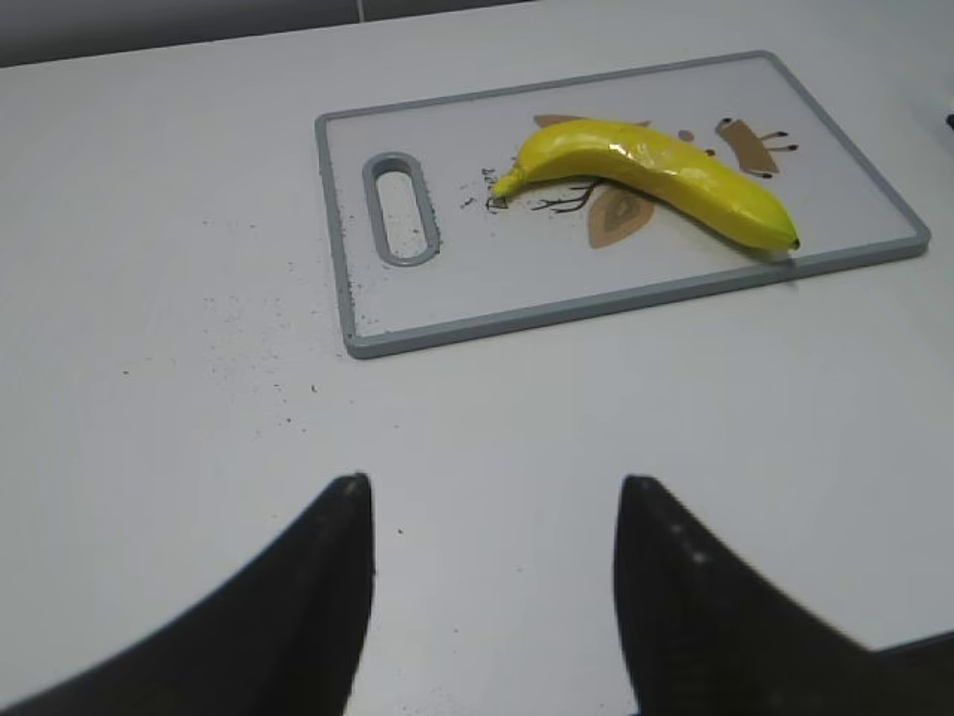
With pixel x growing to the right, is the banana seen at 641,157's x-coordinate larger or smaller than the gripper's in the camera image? larger
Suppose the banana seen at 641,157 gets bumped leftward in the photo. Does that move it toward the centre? yes
